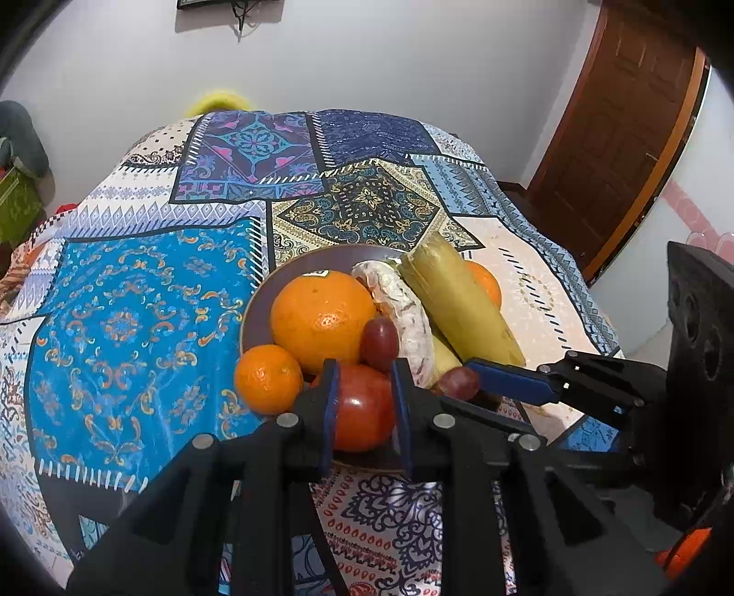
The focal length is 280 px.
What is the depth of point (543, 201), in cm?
172.2
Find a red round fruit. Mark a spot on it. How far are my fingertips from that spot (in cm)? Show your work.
Where the fingertips would meet: pixel (367, 369), depth ≈ 13.1 cm
Red round fruit: pixel (380, 342), depth ≈ 14.3 cm
Ahead = object depth − fingertip depth = 14.3 − 13.1 = 1.2 cm
Right of the fingertips ≈ 0.7 cm
Down from the fingertips ≈ -1.1 cm
Straight-line distance = √(ahead² + right² + down²) = √(1.2² + 0.7² + (-1.1)²) = 1.8 cm
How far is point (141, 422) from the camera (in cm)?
12.5
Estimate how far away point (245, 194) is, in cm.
31.0
